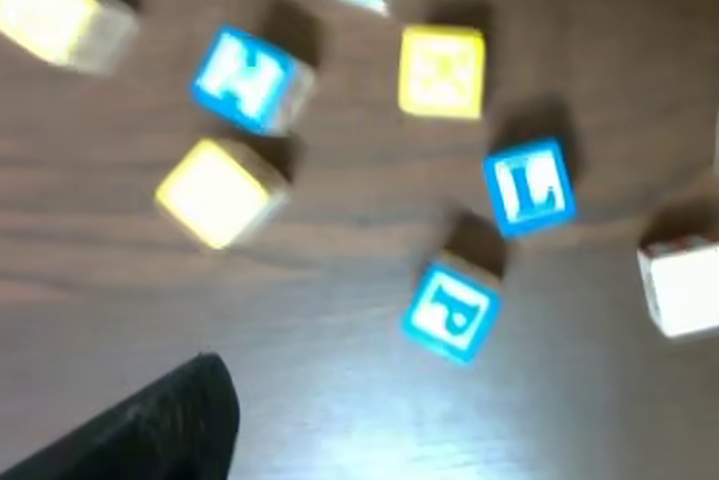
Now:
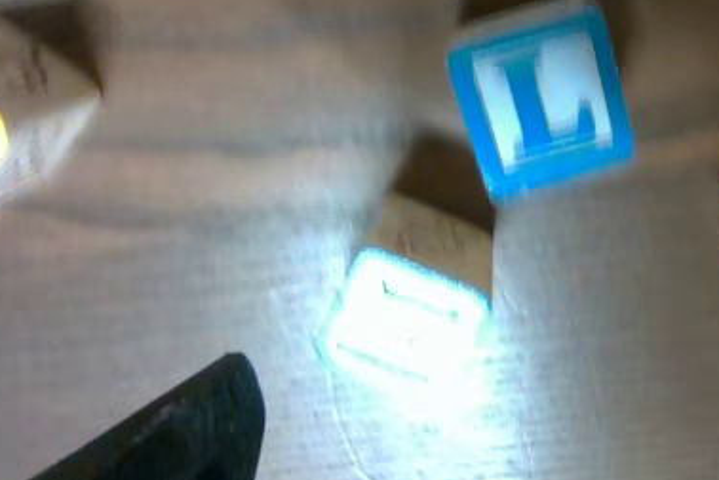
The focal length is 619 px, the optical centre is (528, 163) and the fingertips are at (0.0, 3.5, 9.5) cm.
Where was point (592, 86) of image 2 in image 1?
[555, 181]
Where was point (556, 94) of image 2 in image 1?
[536, 184]
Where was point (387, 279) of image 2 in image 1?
[442, 284]
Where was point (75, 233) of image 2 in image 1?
[259, 269]
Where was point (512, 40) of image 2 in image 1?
[515, 157]
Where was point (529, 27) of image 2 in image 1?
[524, 151]
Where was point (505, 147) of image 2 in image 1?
[509, 210]
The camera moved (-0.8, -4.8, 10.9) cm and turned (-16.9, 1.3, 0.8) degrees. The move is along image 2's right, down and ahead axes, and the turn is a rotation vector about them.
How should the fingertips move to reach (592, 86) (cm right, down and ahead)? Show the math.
In image 1: (555, 181)
Lens distortion: small
Corrected for the turn = (555, 181) rotated by (16.9, -1.3, -0.8) degrees = (540, -6)
Disparity in y = -6 - 86 = -92 px
Pixels from centre = -6 - 163 = -169 px
Depth = (focal length * move down - pixels from centre * move ahead) / disparity = (619 * (-4.8) - (-169) * 10.9) / (-92) = (-2971.2 - (-1842.1)) / (-92) = -1129.1 / (-92) = 12.3 cm
Right of the camera = (x - centre x) * depth / focal length = (592 - 528) * 12.3 / 619 = 1.3 cm
Down from the camera = (y - centre y) * depth / focal length = (86 - 163) * 12.3 / 619 = -1.5 cm
From the fingertips = (right, down, depth) - fingertips = (1.3, -1.5, 12.3) - (0.0, 3.5, 9.5) = (1.3, -5.0, 2.8) cm
Would the fingertips close on that exact spot? no
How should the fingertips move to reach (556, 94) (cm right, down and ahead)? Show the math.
In image 1: (536, 184)
Lens distortion: small
Corrected for the turn = (536, 184) rotated by (16.9, -1.3, -0.8) degrees = (521, -2)
Disparity in y = -2 - 94 = -96 px
Pixels from centre = -2 - 163 = -165 px
Depth = (focal length * move down - pixels from centre * move ahead) / disparity = (619 * (-4.8) - (-165) * 10.9) / (-96) = (-2971.2 - (-1798.5)) / (-96) = -1172.7 / (-96) = 12.2 cm
Right of the camera = (x - centre x) * depth / focal length = (556 - 528) * 12.2 / 619 = 0.6 cm
Down from the camera = (y - centre y) * depth / focal length = (94 - 163) * 12.2 / 619 = -1.4 cm
From the fingertips = (right, down, depth) - fingertips = (0.6, -1.4, 12.2) - (0.0, 3.5, 9.5) = (0.6, -4.9, 2.7) cm
Would the fingertips close on that exact spot? no
